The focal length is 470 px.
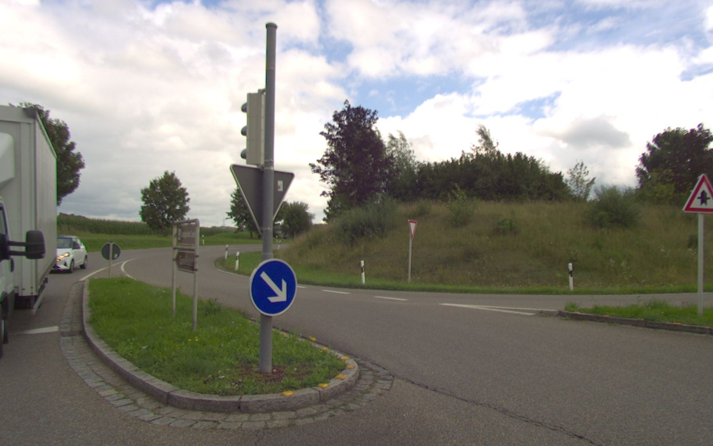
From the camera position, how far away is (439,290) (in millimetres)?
17566

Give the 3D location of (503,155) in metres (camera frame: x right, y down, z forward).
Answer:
(11.61, -5.15, 37.04)

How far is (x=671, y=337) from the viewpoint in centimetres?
769

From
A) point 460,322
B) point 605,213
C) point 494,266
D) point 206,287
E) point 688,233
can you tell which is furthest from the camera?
point 688,233

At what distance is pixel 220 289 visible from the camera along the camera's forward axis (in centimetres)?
1637

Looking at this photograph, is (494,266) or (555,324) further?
(494,266)

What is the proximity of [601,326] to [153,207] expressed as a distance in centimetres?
5881

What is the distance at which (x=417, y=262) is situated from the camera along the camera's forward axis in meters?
23.4

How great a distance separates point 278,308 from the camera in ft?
36.9

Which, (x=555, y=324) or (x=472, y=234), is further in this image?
(x=472, y=234)

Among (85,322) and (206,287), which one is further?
(206,287)

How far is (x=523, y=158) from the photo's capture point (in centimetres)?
3645

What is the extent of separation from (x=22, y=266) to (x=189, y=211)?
175 feet

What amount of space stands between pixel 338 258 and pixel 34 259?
19.1 metres

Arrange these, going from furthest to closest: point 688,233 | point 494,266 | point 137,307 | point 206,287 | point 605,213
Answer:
point 688,233 > point 605,213 > point 494,266 > point 206,287 > point 137,307

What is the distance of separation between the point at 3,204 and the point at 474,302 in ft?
36.5

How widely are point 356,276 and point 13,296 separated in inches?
664

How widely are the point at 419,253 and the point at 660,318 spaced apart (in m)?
15.6

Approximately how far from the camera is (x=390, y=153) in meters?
42.0

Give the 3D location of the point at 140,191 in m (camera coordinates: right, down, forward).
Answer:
(-27.04, -3.78, 59.15)

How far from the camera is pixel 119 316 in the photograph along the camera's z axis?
836 cm

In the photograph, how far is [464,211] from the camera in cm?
2612

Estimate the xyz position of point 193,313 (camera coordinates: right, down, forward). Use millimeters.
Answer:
(-2985, 1621, 8594)
